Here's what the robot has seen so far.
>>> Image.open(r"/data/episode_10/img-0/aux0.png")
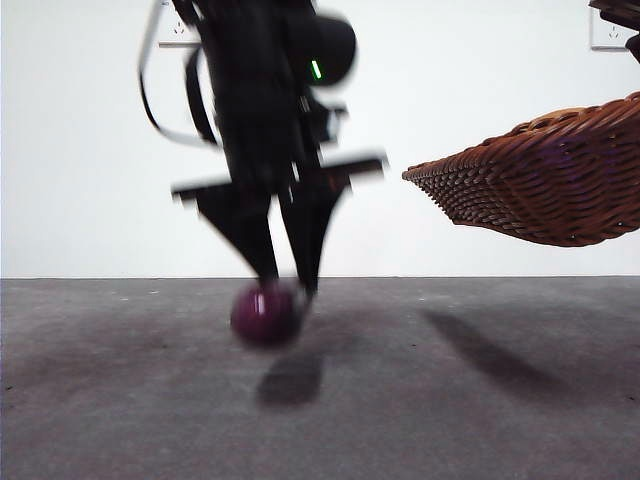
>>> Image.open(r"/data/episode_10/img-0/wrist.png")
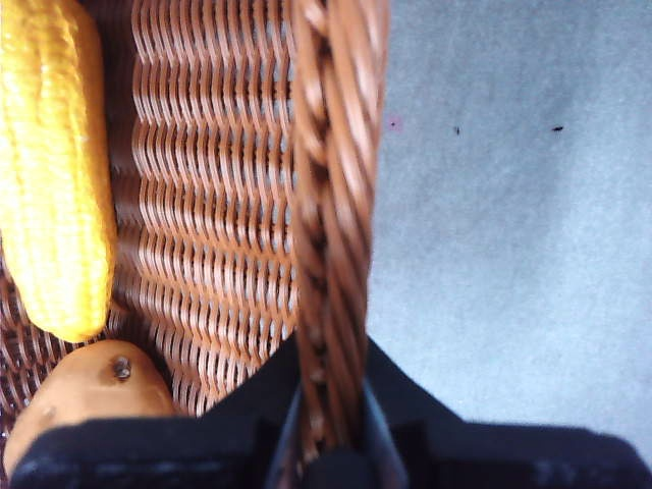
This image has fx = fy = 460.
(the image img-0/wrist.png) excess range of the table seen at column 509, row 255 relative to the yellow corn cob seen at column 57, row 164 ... 8.8 centimetres
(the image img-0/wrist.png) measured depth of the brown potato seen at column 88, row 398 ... 19.6 centimetres
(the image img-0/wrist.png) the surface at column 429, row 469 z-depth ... 5.4 centimetres
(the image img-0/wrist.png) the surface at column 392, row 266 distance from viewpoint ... 29.8 centimetres
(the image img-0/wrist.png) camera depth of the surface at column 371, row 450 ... 8.1 centimetres
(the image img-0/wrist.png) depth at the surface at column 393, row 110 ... 27.4 centimetres
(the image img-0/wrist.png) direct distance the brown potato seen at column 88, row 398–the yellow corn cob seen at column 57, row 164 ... 9.9 centimetres
